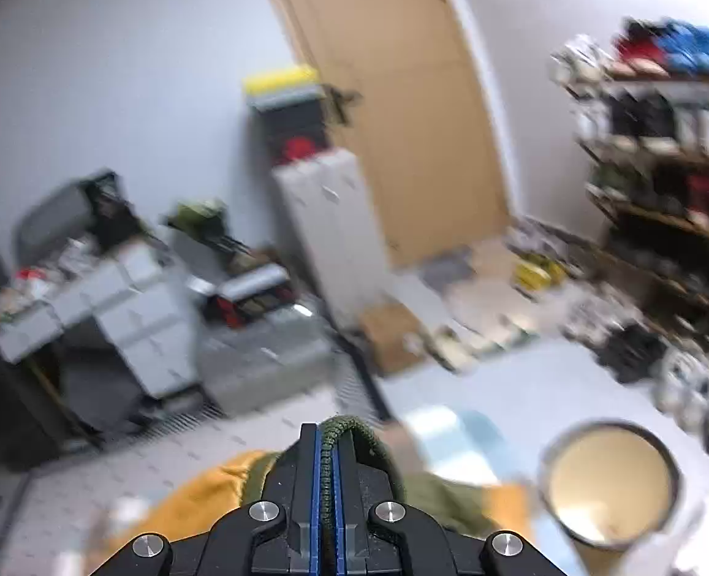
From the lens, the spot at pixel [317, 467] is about 0.09 m away.
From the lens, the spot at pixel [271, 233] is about 1.67 m away.
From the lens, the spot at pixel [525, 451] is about 0.79 m away.
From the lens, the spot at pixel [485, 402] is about 0.98 m away.
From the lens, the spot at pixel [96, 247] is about 1.19 m away.
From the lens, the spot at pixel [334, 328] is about 1.37 m away.
